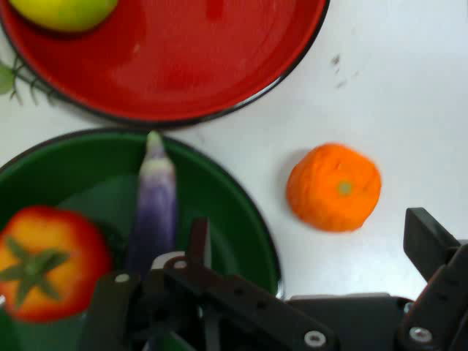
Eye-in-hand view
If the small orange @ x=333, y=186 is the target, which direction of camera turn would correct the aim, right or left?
Right
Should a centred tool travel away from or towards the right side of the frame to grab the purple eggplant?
Away from
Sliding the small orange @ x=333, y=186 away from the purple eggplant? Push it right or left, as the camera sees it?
Right
